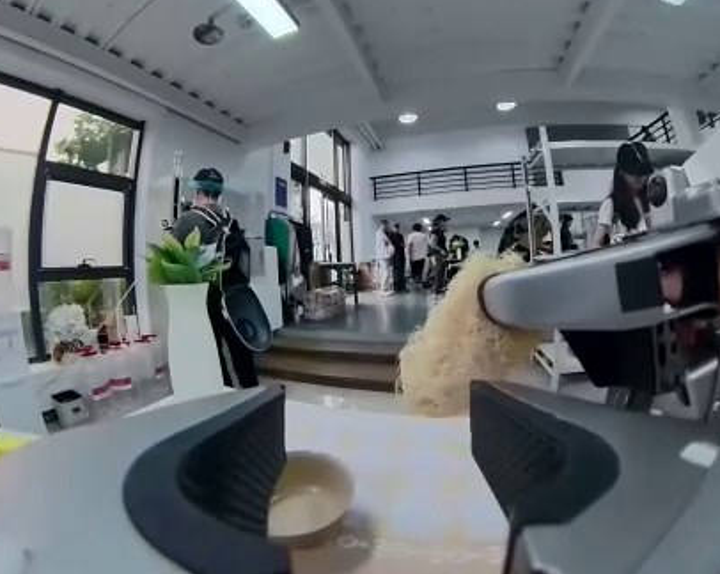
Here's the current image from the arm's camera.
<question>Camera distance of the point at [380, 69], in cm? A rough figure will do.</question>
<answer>210 cm</answer>
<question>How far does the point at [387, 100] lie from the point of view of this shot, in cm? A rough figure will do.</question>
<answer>245 cm</answer>
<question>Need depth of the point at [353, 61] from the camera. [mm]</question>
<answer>1758 mm</answer>
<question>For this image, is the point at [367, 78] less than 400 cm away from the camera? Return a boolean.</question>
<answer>true</answer>
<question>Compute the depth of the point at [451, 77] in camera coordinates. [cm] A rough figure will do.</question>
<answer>216 cm</answer>
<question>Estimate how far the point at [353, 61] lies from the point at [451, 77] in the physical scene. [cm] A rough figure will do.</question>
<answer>113 cm</answer>
